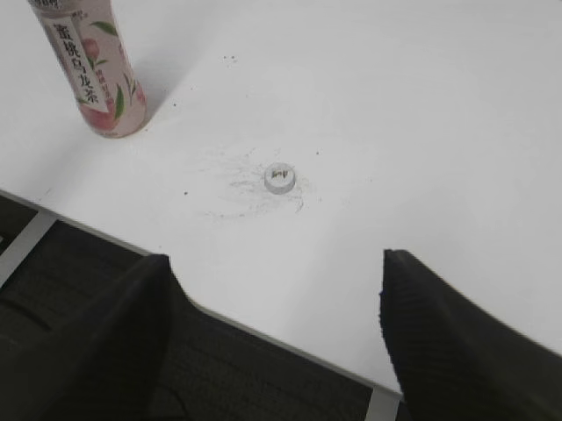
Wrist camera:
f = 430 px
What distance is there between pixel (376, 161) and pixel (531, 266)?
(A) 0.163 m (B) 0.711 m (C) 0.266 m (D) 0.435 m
A
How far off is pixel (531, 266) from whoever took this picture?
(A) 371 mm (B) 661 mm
A
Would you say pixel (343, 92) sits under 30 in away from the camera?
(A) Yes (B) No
A
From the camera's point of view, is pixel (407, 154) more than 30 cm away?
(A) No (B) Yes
B
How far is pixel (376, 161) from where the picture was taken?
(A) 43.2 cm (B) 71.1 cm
A
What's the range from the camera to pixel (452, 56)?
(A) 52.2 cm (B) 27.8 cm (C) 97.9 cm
A
